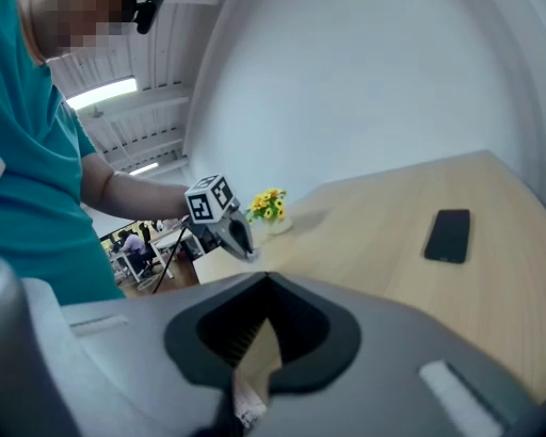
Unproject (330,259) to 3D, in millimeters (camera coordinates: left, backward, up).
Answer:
(-128, -354, -94)

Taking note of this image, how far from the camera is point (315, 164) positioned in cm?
115.6

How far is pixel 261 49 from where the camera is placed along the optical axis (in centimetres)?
86.3

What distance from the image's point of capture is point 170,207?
30.8 cm

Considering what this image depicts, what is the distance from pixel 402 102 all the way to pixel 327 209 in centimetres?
63.7

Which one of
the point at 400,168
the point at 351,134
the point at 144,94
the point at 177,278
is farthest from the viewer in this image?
the point at 177,278

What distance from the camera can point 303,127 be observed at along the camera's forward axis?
1.052m

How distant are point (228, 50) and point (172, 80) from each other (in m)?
1.417

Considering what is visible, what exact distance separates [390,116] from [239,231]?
87.9 centimetres

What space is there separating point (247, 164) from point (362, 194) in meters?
1.535

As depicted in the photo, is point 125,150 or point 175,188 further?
point 125,150

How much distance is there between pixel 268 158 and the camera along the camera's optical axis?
1534 millimetres

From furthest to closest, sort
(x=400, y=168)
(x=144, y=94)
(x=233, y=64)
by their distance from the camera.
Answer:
(x=144, y=94) → (x=233, y=64) → (x=400, y=168)

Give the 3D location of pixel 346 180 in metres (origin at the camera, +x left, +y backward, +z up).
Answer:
(-0.473, -0.972, 0.236)

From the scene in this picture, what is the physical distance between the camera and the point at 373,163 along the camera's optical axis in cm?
81.4

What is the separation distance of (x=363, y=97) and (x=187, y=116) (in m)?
3.233

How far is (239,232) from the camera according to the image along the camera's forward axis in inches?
14.93

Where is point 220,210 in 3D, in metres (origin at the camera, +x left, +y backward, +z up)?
(0.099, -0.292, 0.014)

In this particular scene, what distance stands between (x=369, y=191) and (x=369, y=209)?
19.3 centimetres

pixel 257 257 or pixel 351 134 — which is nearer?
pixel 257 257

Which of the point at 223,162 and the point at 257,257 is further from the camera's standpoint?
the point at 223,162

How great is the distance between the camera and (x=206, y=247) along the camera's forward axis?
293.9 cm

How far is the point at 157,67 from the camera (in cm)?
132.1
